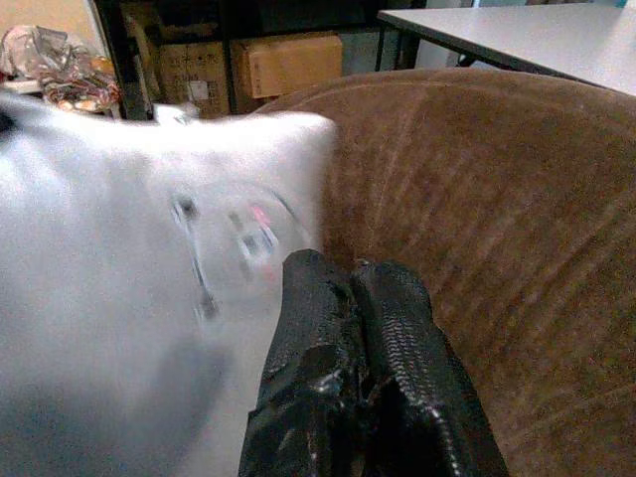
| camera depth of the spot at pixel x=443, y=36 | 29 inches |
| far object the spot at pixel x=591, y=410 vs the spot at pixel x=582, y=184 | the spot at pixel x=582, y=184 |
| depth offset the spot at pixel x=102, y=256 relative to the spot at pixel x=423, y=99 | -14 inches |
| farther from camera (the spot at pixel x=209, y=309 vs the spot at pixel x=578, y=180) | the spot at pixel x=578, y=180 |
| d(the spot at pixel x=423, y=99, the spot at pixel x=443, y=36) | 11 inches |
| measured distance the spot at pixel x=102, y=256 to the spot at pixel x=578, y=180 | 17 inches |
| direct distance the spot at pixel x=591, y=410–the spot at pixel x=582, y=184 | 8 inches |
